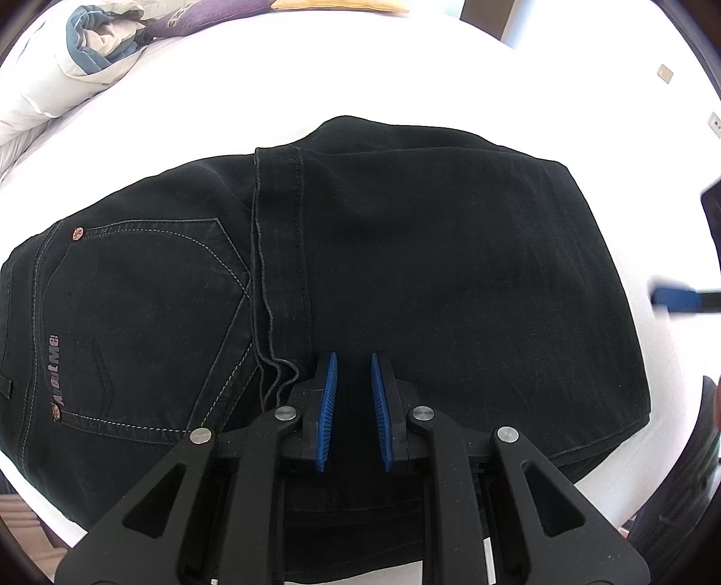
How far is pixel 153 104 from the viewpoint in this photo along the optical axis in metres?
0.24

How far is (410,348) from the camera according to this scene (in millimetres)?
133

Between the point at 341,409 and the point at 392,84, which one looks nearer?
the point at 341,409

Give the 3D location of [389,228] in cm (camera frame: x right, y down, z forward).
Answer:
(1.9, -3.7, 14.9)

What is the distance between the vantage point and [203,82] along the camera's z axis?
0.843 ft

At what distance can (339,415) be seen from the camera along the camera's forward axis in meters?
0.12

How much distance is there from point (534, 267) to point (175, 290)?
0.692ft

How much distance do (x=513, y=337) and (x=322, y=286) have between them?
0.344 feet

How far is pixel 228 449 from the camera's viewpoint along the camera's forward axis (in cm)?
6.7

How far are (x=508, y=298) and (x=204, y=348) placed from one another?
0.16 meters

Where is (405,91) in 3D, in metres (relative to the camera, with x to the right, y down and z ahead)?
(0.071, -0.279, 0.302)

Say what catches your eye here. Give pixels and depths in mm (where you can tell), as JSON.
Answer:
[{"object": "white bed", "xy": [360, 67], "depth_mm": 301}, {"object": "doubled leg hem", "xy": [280, 251]}]

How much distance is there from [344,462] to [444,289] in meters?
0.10

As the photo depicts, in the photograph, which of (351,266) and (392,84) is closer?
(351,266)

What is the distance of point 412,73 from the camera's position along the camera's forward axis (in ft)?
1.01

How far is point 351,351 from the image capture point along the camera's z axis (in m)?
0.13

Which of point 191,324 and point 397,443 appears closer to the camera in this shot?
point 397,443

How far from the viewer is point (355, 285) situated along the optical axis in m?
0.14
